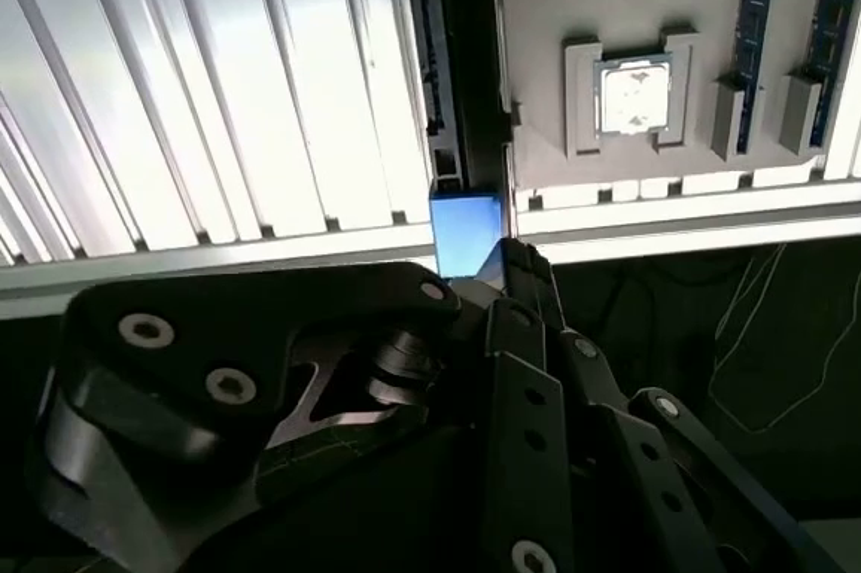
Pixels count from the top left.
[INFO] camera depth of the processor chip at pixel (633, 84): 11.2 in
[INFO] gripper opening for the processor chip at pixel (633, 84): 1.3 in
